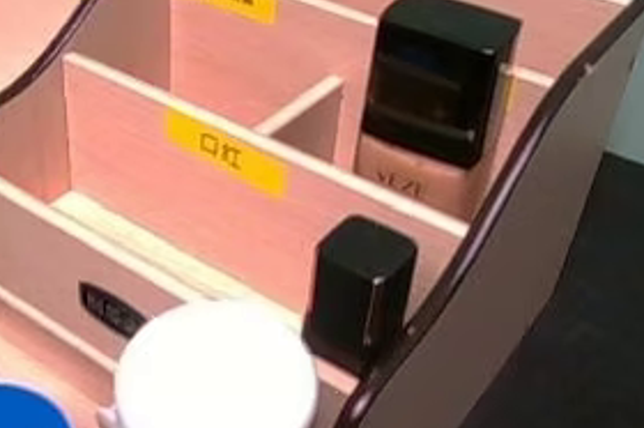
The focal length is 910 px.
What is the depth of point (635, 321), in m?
0.371
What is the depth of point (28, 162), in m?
0.330
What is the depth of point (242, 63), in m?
0.350
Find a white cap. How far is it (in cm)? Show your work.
Pixel: (215, 378)
Opposite edges: (118, 419), (313, 419)
Size in pixels = 313 - 118 = 195 px
Real size ≈ 3.3 cm
Distance = focal length * real size / size in pixels = 910 * 3.3 / 195 = 15.4 cm
